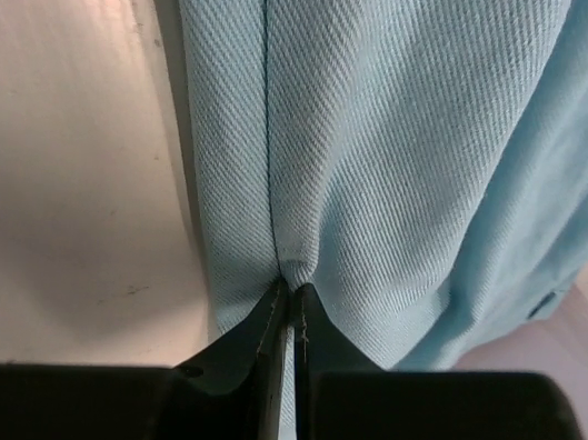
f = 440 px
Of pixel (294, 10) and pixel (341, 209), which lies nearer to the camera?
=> pixel (294, 10)
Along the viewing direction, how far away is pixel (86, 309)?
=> approximately 121 millimeters
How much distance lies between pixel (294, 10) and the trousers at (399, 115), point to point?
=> approximately 42 millimeters
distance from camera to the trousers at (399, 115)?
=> approximately 119 millimeters
